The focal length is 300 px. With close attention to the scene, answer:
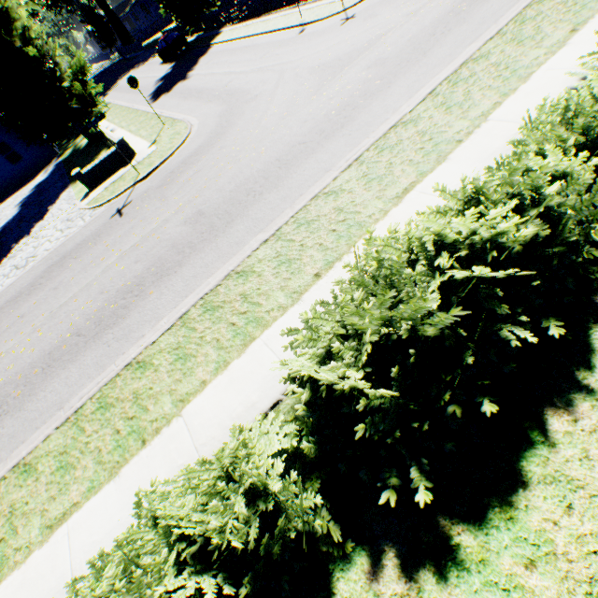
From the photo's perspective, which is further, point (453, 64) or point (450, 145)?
point (453, 64)

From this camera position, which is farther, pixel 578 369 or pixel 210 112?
pixel 210 112

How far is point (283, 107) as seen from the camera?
10.9m

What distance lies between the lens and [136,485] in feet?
14.6

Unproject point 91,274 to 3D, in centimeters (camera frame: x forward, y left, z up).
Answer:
(934, 649, 77)

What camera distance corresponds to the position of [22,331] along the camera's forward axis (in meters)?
8.95

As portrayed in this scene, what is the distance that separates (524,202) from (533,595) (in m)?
3.87

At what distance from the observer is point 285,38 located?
16.7 meters

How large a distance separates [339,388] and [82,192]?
58.3 feet

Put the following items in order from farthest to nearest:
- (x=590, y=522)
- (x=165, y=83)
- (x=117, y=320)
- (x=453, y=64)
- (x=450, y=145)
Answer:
1. (x=165, y=83)
2. (x=453, y=64)
3. (x=117, y=320)
4. (x=450, y=145)
5. (x=590, y=522)

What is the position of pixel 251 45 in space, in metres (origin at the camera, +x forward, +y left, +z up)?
(19.19, 3.03, 16.28)

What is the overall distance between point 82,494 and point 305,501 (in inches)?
157

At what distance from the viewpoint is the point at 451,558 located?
2840 millimetres

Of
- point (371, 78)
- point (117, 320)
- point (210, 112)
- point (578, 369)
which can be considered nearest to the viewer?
point (578, 369)

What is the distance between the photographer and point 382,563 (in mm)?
3006

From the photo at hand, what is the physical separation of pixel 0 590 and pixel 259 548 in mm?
4577

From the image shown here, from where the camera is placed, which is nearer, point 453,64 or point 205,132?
point 453,64

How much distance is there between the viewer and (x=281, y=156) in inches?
348

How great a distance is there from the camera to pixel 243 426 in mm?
4145

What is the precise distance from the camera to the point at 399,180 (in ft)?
19.8

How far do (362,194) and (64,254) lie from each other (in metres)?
11.2

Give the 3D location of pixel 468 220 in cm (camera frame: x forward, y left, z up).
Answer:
(335, -190, 89)

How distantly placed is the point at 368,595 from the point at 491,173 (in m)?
5.97
